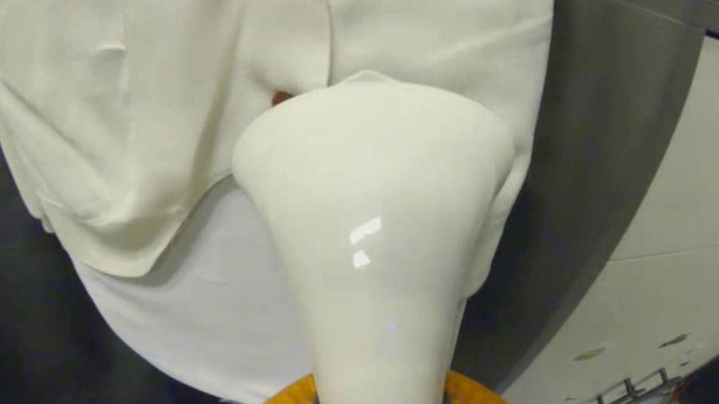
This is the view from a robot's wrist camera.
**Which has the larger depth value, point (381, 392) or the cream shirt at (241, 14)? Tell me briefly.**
I think the cream shirt at (241, 14).

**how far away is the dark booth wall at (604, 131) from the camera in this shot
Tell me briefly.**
Its depth is about 13.5 cm.

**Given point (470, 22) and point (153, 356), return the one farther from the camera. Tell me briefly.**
Point (153, 356), it's more distant.

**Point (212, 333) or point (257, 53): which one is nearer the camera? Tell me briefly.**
Point (257, 53) is closest.

